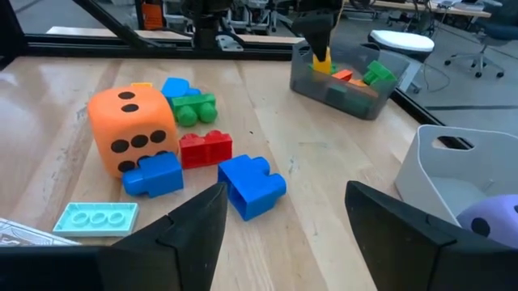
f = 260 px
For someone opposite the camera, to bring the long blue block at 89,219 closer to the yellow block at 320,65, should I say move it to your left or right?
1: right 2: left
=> 2
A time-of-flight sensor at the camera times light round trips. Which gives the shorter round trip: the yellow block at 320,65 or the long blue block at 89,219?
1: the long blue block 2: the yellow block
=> 1
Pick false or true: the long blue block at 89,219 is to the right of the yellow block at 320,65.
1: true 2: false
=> 2
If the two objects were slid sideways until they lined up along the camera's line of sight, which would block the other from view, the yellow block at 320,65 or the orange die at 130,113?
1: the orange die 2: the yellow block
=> 1
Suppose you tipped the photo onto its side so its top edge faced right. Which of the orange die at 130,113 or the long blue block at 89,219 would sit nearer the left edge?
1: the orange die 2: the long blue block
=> 2
